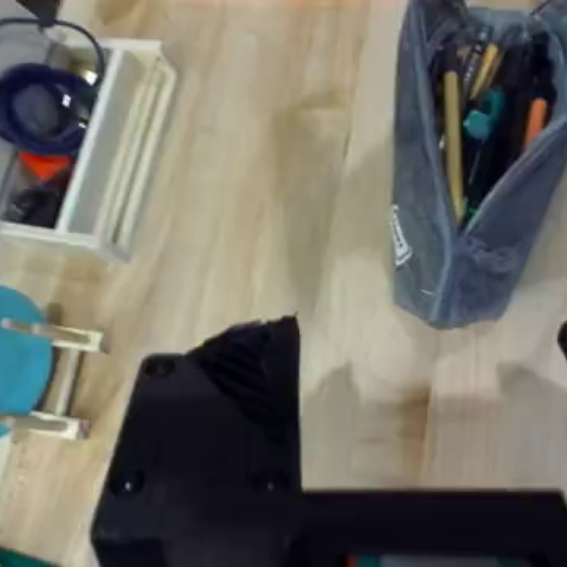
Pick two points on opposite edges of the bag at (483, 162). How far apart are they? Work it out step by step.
True size ≈ 10.2 cm
Edges: (394, 159), (566, 165)
Apparent size = sqrt((566 - 394)^2 + (165 - 159)^2) = 172 px
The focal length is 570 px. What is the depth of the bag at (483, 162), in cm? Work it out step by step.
Depth = focal length * true size / apparent size = 570 * 10.2 / 172 = 33.8 cm
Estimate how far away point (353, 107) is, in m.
0.464
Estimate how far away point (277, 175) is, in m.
0.465
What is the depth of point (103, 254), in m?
0.455
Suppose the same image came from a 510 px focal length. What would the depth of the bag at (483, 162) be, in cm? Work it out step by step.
Depth = focal length * true size / apparent size = 510 * 10.2 / 172 = 30.2 cm
